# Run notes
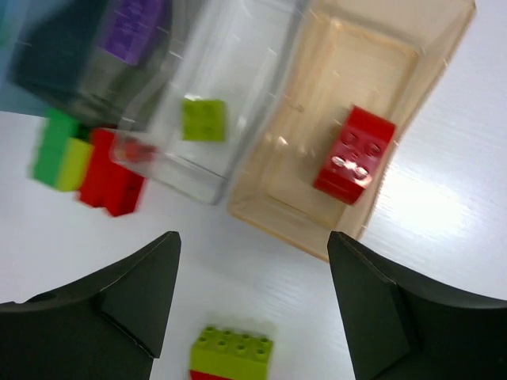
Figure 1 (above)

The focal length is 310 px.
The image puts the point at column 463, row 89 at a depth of 0.220 m.
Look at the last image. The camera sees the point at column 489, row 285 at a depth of 0.229 m.
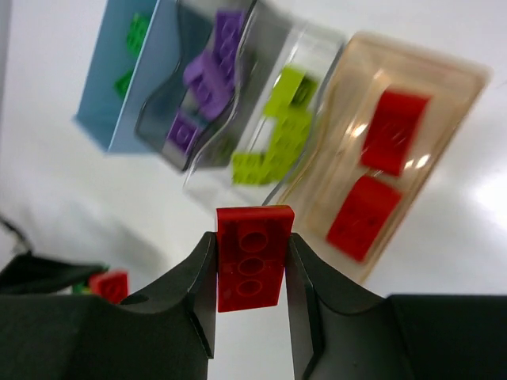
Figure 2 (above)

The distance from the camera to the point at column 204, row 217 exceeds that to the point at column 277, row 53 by 0.064 m.
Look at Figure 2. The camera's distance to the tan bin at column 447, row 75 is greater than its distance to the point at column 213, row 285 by 0.108 m.
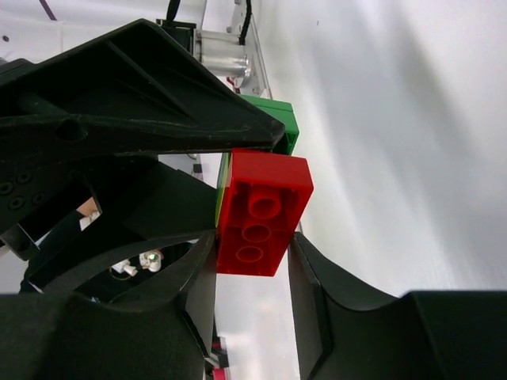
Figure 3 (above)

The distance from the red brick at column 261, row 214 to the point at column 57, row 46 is 0.422 m.
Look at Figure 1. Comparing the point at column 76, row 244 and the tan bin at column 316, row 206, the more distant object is the point at column 76, row 244.
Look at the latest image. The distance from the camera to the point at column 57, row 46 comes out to 0.393 m.
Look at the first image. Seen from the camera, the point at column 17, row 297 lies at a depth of 0.313 m.
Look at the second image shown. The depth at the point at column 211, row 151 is 0.283 m.
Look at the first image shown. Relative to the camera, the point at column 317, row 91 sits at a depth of 0.239 m.
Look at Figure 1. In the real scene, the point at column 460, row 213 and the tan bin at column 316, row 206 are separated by 0.104 m, point to point.
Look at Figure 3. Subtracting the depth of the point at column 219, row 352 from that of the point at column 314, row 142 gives -0.468 m.
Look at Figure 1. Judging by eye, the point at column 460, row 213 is 0.228 m from the camera.
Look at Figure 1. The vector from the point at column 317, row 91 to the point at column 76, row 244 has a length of 0.258 m.
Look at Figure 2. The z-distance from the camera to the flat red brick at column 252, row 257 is 0.139 m.
